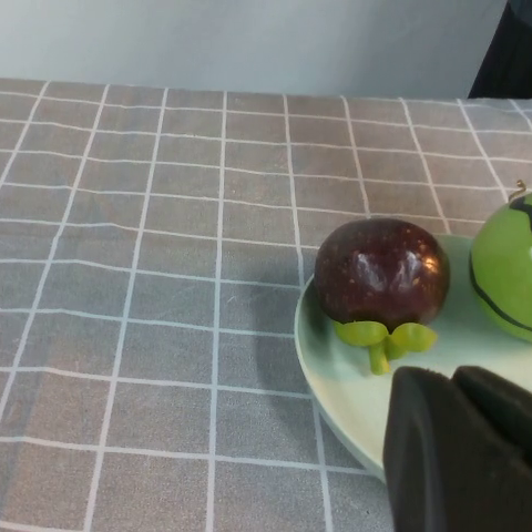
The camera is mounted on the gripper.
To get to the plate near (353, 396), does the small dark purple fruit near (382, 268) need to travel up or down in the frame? down
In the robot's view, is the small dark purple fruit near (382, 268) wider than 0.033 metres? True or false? true
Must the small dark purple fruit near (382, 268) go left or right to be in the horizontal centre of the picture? left
